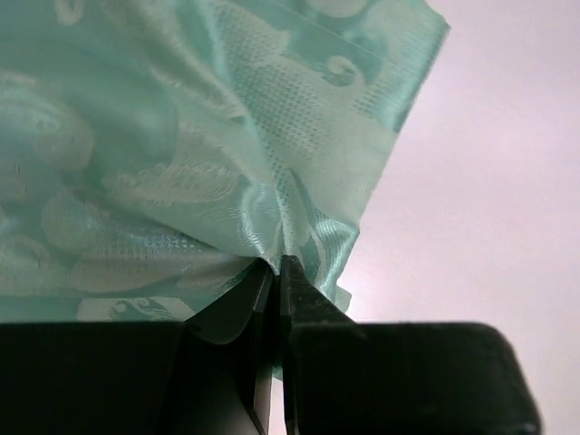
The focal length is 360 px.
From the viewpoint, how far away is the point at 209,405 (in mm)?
50

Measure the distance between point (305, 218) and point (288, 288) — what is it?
0.04 metres

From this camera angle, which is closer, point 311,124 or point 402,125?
point 311,124

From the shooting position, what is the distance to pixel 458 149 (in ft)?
0.55

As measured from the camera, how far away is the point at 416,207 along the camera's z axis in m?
0.17

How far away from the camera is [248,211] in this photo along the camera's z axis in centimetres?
12.1

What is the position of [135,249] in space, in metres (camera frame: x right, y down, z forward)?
(-0.054, 0.009, 0.122)

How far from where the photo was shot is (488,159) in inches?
6.73

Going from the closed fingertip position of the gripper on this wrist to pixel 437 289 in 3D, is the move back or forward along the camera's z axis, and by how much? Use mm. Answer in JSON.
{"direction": "forward", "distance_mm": 38}

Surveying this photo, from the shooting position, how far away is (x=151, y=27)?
10.9 centimetres

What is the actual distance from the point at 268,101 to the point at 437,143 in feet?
0.28

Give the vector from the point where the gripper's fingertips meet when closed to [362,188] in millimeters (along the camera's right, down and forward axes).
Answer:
(37, -31, 5)

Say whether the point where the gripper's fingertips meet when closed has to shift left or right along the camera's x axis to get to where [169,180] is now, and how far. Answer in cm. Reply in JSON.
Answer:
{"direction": "left", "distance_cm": 3.4}

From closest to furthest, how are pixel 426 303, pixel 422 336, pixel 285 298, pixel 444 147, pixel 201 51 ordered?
pixel 422 336
pixel 285 298
pixel 201 51
pixel 444 147
pixel 426 303

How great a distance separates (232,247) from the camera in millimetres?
119

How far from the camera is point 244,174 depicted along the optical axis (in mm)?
121

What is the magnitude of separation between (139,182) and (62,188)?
2.6cm

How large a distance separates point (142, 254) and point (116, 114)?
0.05 m

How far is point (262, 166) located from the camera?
4.95 inches

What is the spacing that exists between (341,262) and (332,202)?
1.11 inches

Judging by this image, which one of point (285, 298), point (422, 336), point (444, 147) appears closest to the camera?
point (422, 336)

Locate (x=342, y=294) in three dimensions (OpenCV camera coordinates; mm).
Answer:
(24, 36, 175)

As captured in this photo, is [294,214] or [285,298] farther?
[294,214]

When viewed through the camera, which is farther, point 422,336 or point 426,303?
point 426,303

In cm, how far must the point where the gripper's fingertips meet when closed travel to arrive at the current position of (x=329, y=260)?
2.2

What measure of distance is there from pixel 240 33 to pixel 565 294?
0.23m

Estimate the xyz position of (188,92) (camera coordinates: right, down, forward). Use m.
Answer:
(-0.035, -0.043, 0.117)
